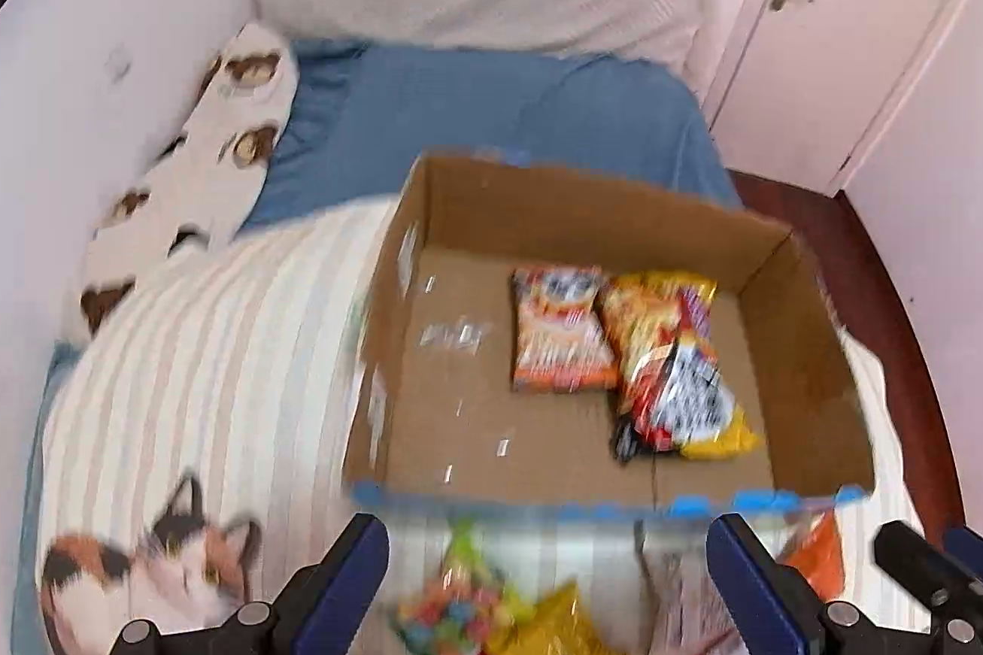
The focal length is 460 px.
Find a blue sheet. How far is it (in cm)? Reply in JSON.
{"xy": [483, 113], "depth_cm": 105.3}
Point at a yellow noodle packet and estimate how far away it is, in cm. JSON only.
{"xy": [671, 369], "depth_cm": 33.3}
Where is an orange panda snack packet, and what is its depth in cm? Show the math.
Position in the image: (558, 339)
Endpoints: (515, 329), (601, 329)
Size in the image = 601 - 515 = 86 px
True size: about 6.6 cm
Depth = focal length * true size / size in the image = 460 * 6.6 / 86 = 35.3 cm
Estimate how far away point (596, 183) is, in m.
0.329
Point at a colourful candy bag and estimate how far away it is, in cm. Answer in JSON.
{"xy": [453, 617], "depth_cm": 27.9}
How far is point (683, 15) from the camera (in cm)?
113.2
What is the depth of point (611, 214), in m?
0.356
